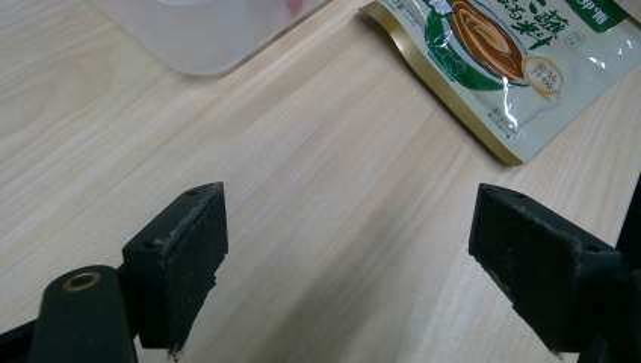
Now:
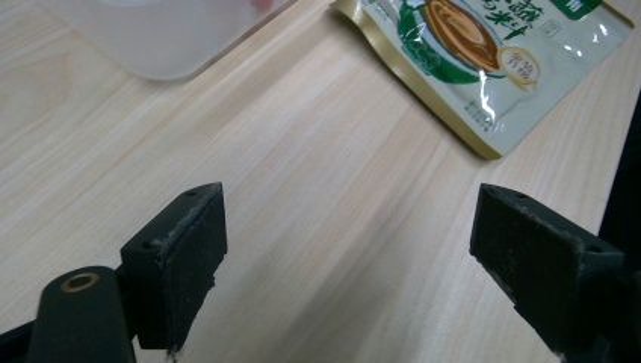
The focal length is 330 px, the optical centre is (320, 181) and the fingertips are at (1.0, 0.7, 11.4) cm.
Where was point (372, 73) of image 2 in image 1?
[399, 77]
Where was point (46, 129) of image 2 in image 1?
[90, 117]
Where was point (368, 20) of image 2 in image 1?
[396, 25]
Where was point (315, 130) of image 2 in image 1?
[342, 129]
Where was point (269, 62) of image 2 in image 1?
[300, 63]
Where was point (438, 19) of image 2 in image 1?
[465, 27]
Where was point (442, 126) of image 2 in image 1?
[465, 131]
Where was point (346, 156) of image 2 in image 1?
[372, 156]
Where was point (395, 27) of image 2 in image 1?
[422, 34]
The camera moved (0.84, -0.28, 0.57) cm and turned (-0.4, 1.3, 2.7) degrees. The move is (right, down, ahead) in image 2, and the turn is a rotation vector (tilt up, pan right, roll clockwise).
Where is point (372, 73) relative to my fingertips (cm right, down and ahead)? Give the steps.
Same point in image 1: (399, 77)
Lens distortion: small
With the camera's turn undone = (399, 77) rotated by (0.4, -1.3, -2.7) degrees = (386, 72)
Disparity in x = 386 - 372 = 14 px
Pixels from centre = 386 - 320 = 66 px
Depth = (focal length * move right - pixels from centre * move ahead) / disparity = (330 * 0.84 - 66 * 0.57) / 14 = (277.2 - 37.62) / 14 = 239.58 / 14 = 17.1 cm
Right of the camera = (x - centre x) * depth / focal length = (372 - 320) * 17.1 / 330 = 2.7 cm
Down from the camera = (y - centre y) * depth / focal length = (73 - 181) * 17.1 / 330 = -5.6 cm
From the fingertips = (right, down, depth) - fingertips = (2.7, -5.6, 17.1) - (1.0, 0.7, 11.4) = (1.7, -6.3, 5.7) cm
Between the fingers? no
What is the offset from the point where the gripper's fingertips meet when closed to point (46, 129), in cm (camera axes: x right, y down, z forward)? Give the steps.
Same point in image 1: (90, 117)
Lens distortion: small
With the camera's turn undone = (90, 117) rotated by (0.4, -1.3, -2.7) degrees = (76, 125)
Disparity in x = 76 - 46 = 30 px
Pixels from centre = 76 - 320 = -244 px
Depth = (focal length * move right - pixels from centre * move ahead) / disparity = (330 * 0.84 - (-244) * 0.57) / 30 = (277.2 - (-139.08)) / 30 = 416.28 / 30 = 13.9 cm
Right of the camera ~ -11.7 cm
Down from the camera ~ -2.2 cm
From the fingertips = (right, down, depth) - fingertips = (-11.7, -2.2, 13.9) - (1.0, 0.7, 11.4) = (-12.7, -2.9, 2.5) cm
Between the fingers? no
